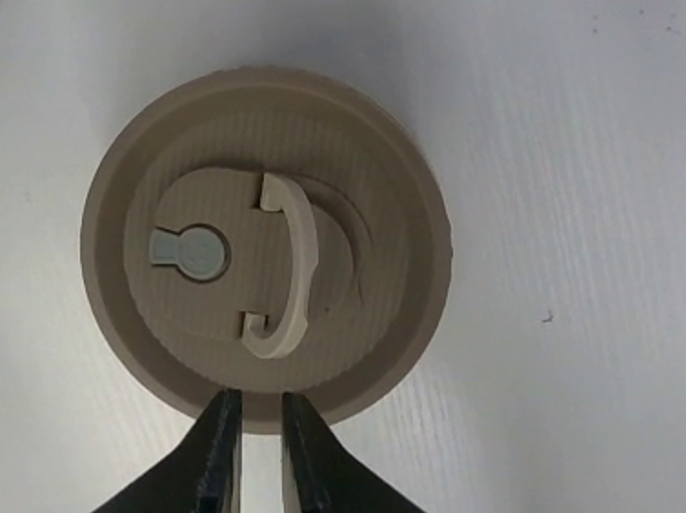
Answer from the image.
Query: I'm wondering how far the spot at <230, 35> is from the round taupe container located at <264, 273>.
[1] 6.0 centimeters
[2] 10.0 centimeters
Result: [2] 10.0 centimeters
Query: please estimate depth for the round taupe container located at <264, 273>
[1] 3.6 centimeters
[2] 12.0 centimeters
[3] 21.8 centimeters
[4] 6.5 centimeters
Result: [3] 21.8 centimeters
Query: How far apart, point to point, are the spot at <221, 344> and the spot at <514, 291>?
[1] 12.0 centimeters
[2] 18.9 centimeters
Result: [1] 12.0 centimeters
Query: Depth to the spot at <281, 60>, please.
[1] 7.4 centimeters
[2] 50.9 centimeters
[3] 26.7 centimeters
[4] 14.0 centimeters
Result: [3] 26.7 centimeters
Query: Find the distance between the spot at <221, 344> and the camera.
[1] 11.5 centimeters
[2] 22.9 centimeters
[3] 32.3 centimeters
[4] 16.2 centimeters
Result: [2] 22.9 centimeters
Query: How far from the camera would you say the spot at <514, 291> is?
[1] 28.4 centimeters
[2] 13.9 centimeters
Result: [1] 28.4 centimeters
Query: Camera-to-spot at <100, 357> range?
[1] 70.2 centimeters
[2] 29.1 centimeters
[3] 45.2 centimeters
Result: [2] 29.1 centimeters
Query: please estimate depth for the spot at <343, 73>
[1] 26.8 centimeters
[2] 12.8 centimeters
[3] 56.3 centimeters
Result: [1] 26.8 centimeters
